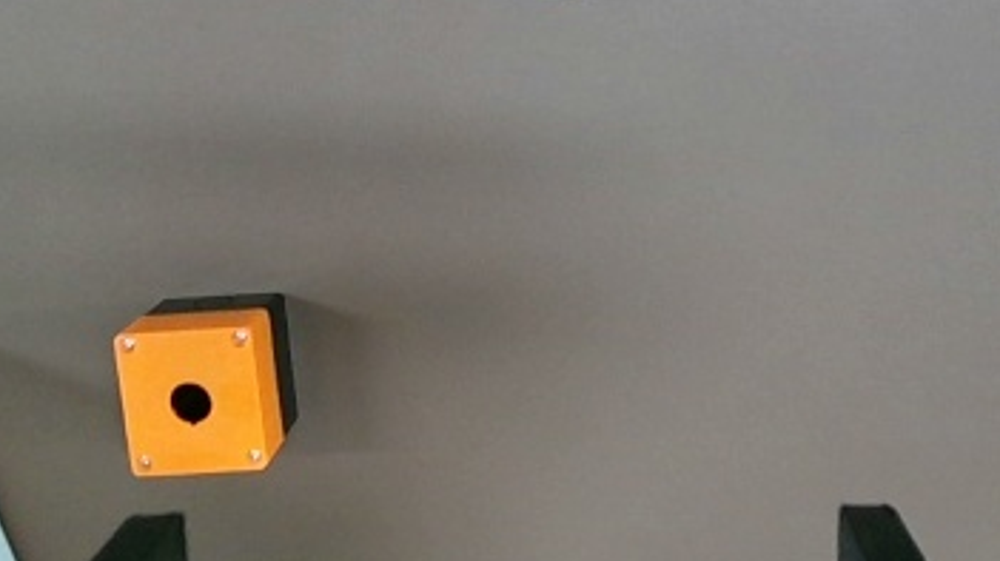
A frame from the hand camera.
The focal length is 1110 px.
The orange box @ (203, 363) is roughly 8.6 centimeters across.
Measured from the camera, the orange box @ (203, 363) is 56.5 centimeters away.
